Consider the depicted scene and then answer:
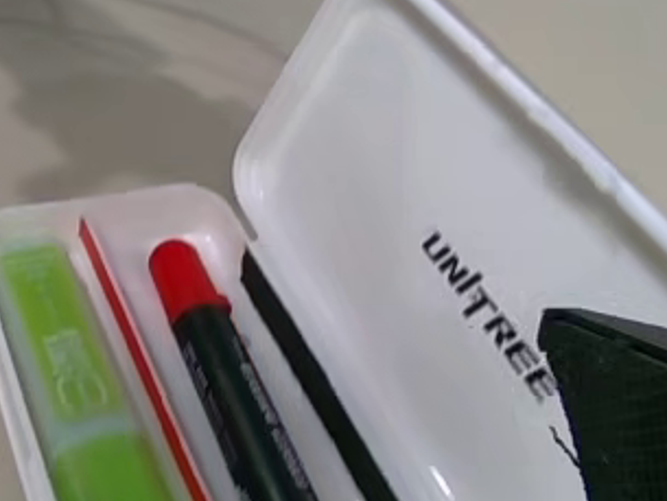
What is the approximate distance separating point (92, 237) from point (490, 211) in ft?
0.411

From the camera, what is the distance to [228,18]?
41.3 centimetres

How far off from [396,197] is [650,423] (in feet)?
0.536

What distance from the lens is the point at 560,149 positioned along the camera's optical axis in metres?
0.203

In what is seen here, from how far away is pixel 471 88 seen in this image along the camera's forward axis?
0.223 meters

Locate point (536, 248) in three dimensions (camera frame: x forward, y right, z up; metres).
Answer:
(0.210, 0.046, 0.000)

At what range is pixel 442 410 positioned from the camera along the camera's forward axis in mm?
234

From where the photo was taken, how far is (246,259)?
28.4cm

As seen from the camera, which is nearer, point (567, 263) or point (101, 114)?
point (567, 263)

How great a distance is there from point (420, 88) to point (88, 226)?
0.114 m

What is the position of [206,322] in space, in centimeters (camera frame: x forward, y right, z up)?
(25.5, -3.8, -2.2)

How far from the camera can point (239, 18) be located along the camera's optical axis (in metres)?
0.414

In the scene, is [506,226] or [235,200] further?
[235,200]

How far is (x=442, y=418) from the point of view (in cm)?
23.4

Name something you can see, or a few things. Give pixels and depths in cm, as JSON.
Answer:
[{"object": "light green marker", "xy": [79, 429], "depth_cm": 21.6}, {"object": "red marker", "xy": [250, 429], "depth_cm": 23.2}, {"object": "thin black stick", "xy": [353, 447], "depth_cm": 24.7}]

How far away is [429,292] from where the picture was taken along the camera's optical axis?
0.781 feet

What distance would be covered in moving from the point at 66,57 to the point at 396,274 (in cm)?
19.6
